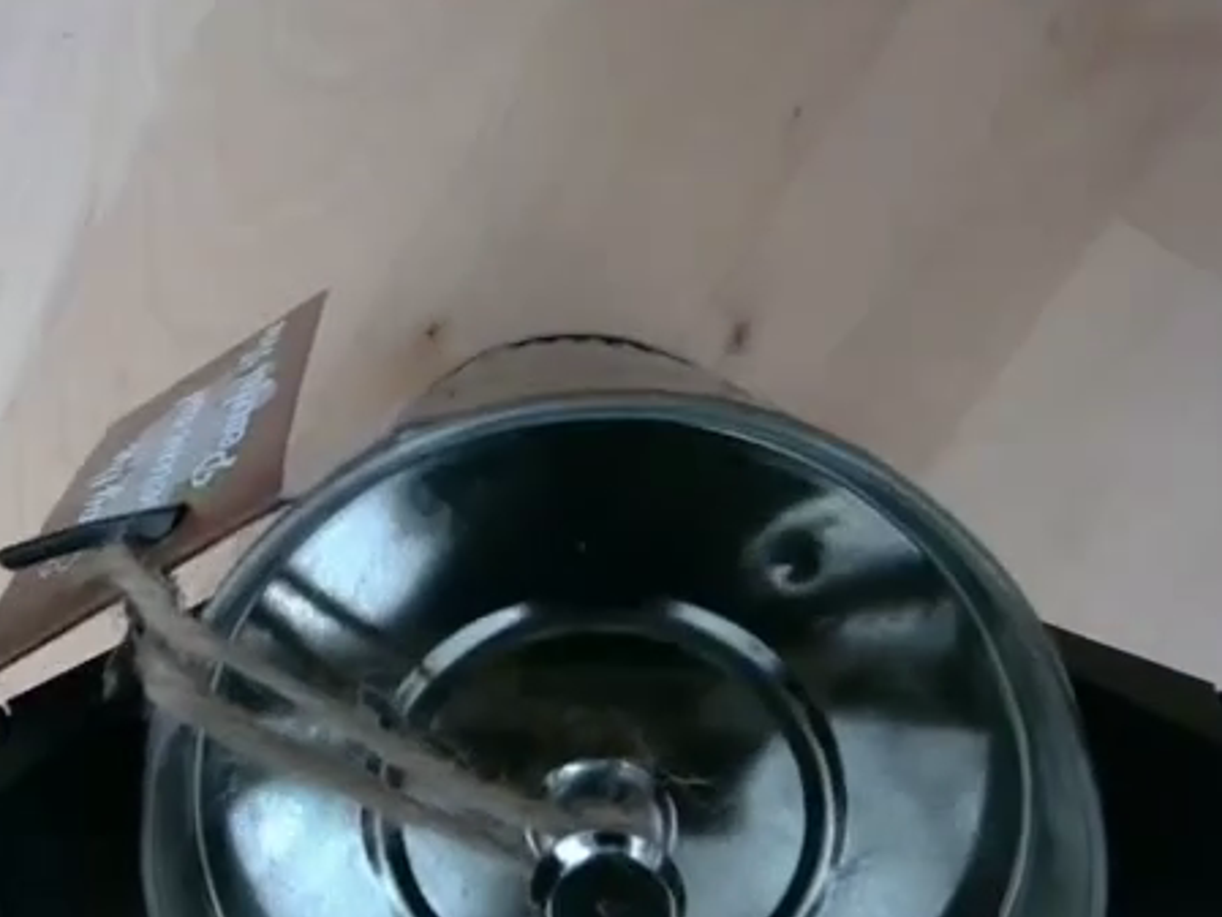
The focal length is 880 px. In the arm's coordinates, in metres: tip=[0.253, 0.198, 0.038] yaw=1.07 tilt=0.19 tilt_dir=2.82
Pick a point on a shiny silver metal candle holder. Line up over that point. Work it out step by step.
Shiny silver metal candle holder: pixel (627, 657)
Where the gripper would land: (564, 618)
Error right in the image: about 0.004 m
Error up in the image: about 0.008 m (measured in the arm's xy plane; from this camera angle, the point appears below the landing spot)
Image right, in the arm's axes = (cos(yaw), sin(yaw)) = (cos(1.07), sin(1.07)) = (0.480, 0.877)
Image up, in the arm's axes = (-sin(yaw), cos(yaw)) = (-0.877, 0.480)
Move = error right * image right + error up * image up = 0.004 * (0.480, 0.877) + 0.008 * (-0.877, 0.480) = (-0.005, 0.007) m
Target = tip + move = (0.253, 0.198) + (-0.005, 0.007) = (0.248, 0.205) m
Length of the move = sqrt((-0.005)^2 + 0.007^2) = 0.009 m
Lined up to begin with (within 0.02 m)? 0.009 < 0.02, so yes
